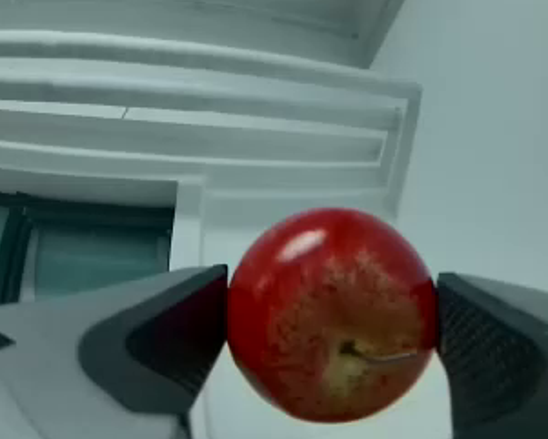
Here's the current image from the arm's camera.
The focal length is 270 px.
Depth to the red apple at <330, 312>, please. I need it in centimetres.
~7.9 cm

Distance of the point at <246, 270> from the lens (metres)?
~0.087 m

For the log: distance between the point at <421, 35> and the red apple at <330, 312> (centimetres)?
~135.3 cm

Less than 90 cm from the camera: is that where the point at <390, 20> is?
no

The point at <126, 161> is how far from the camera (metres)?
~1.170 m

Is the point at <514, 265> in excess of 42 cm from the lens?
yes

